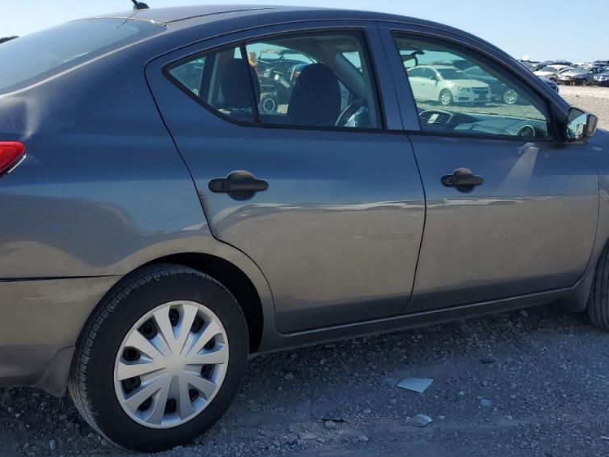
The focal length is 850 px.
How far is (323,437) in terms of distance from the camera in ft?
11.6

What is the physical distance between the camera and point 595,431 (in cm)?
378

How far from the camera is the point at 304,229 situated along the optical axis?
3.46 meters

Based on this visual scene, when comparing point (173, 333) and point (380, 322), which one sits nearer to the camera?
point (173, 333)

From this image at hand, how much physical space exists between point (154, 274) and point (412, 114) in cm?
151

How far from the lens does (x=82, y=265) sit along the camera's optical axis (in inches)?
115

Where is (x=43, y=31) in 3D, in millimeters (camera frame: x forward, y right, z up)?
(3904, -1216, 920)

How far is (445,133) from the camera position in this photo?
4049 millimetres

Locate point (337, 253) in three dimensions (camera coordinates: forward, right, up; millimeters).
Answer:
(3597, 136, -106)

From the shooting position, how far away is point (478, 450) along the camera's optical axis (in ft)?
11.5

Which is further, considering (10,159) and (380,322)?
(380,322)

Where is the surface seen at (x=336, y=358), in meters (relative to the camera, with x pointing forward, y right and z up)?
(4.40, 0.16, -0.66)

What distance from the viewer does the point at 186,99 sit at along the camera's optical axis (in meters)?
3.26

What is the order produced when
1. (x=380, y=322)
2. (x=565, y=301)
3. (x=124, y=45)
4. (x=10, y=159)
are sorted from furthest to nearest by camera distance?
(x=565, y=301)
(x=380, y=322)
(x=124, y=45)
(x=10, y=159)

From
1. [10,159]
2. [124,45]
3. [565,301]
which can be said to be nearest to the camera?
[10,159]

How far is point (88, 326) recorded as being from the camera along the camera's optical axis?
3.01 m

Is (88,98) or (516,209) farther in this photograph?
(516,209)

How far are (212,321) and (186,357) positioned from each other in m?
0.17

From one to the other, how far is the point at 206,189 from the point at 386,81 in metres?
1.15

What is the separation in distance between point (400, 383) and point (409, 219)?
2.79 feet

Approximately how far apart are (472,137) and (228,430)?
5.93 feet

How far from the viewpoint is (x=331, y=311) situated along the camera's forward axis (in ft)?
12.1

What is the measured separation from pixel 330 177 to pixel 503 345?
5.76ft
